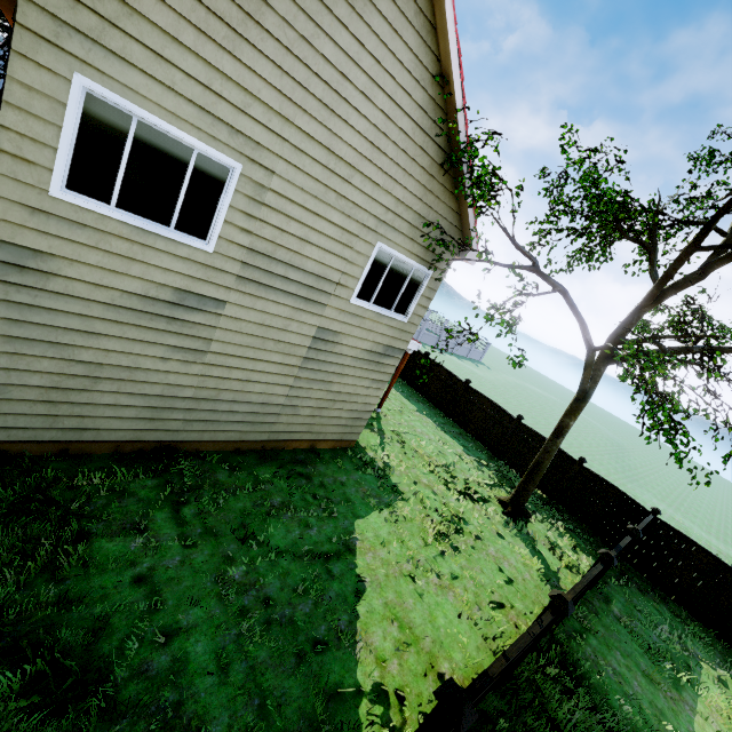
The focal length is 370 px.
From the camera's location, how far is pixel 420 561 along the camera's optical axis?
773 centimetres

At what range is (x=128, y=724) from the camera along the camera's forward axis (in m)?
3.66

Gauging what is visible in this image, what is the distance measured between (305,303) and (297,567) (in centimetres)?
481

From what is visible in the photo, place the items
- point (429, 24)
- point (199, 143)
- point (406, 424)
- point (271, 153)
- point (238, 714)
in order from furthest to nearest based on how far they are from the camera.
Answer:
1. point (406, 424)
2. point (429, 24)
3. point (271, 153)
4. point (199, 143)
5. point (238, 714)

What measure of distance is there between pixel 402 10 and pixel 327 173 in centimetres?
259

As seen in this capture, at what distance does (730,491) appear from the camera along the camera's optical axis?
43469mm

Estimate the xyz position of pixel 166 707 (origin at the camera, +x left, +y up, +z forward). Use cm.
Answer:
(209, -358, 384)

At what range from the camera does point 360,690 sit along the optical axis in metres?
4.93

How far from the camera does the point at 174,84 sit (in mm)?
4605

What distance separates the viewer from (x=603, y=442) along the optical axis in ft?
106

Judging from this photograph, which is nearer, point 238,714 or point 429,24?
point 238,714

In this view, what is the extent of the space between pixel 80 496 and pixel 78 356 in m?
2.14

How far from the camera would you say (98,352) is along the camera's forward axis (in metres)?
5.64

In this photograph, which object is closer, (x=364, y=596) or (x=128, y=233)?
(x=128, y=233)

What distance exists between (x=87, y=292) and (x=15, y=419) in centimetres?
225

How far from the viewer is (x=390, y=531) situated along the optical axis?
8.16 metres

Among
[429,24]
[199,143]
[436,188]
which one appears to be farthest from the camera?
[436,188]

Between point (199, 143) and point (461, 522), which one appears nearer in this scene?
point (199, 143)

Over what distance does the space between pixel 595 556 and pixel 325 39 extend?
14740 millimetres

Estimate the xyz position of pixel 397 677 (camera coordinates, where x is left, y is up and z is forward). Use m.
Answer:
(-0.46, -4.52, 5.30)

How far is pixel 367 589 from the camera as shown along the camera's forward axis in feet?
21.2

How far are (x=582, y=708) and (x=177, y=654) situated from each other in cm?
672

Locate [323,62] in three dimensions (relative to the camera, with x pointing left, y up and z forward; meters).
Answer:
(0.63, 4.50, 5.42)
